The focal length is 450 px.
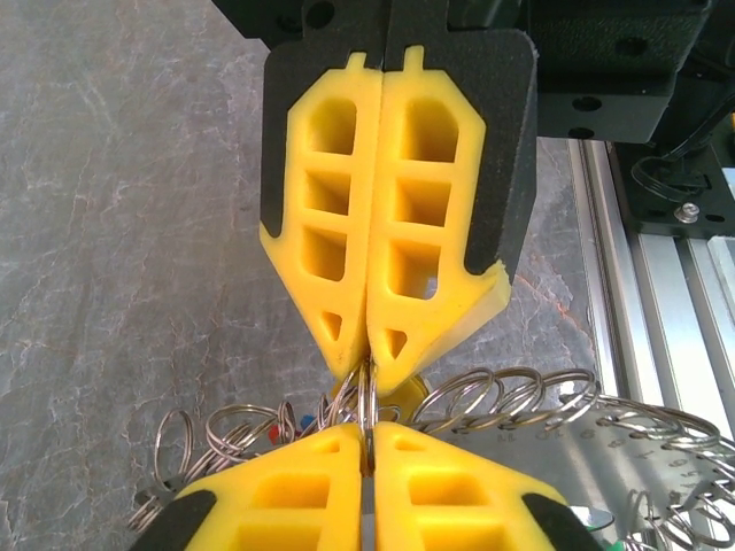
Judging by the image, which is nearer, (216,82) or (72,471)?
(72,471)

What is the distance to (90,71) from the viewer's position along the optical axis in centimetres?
44.6

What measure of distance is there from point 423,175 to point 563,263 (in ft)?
0.769

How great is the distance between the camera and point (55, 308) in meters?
0.280

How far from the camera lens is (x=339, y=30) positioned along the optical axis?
0.085 meters

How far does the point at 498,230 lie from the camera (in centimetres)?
7.6

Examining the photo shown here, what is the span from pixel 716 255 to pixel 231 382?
305 mm

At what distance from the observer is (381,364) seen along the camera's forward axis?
90 millimetres

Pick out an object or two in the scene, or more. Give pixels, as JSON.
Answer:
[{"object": "keyring", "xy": [493, 395]}, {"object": "keys", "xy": [279, 431]}]

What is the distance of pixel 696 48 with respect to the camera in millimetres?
255

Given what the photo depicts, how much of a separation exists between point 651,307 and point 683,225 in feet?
0.219

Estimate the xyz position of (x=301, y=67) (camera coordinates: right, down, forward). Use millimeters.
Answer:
(-12, -41, 89)

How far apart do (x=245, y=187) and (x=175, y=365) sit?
0.475ft

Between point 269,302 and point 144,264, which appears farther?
point 144,264

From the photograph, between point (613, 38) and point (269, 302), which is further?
point (269, 302)

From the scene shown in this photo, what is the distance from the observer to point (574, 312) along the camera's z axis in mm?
263

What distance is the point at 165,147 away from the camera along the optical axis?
369mm

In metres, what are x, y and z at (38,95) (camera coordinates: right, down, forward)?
(-0.306, -0.171, 0.423)
